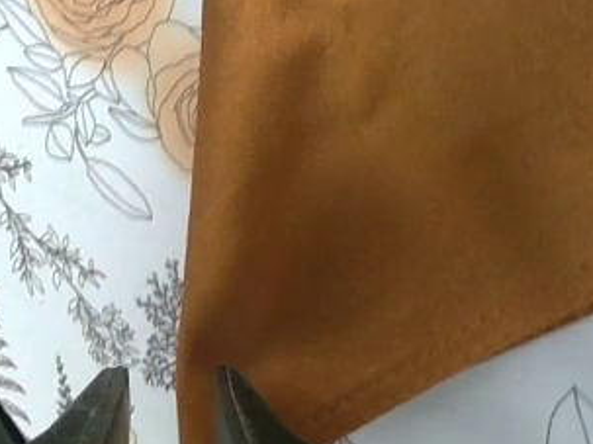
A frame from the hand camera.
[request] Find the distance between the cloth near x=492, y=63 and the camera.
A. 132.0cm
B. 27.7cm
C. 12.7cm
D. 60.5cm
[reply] C
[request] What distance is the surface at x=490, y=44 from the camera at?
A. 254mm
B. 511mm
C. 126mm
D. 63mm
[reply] C
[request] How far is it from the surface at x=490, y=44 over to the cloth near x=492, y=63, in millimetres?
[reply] 3mm
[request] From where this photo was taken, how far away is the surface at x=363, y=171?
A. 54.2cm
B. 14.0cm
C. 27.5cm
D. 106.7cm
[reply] B
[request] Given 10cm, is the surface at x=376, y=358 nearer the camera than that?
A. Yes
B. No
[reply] B
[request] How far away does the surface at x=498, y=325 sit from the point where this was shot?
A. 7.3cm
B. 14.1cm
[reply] B
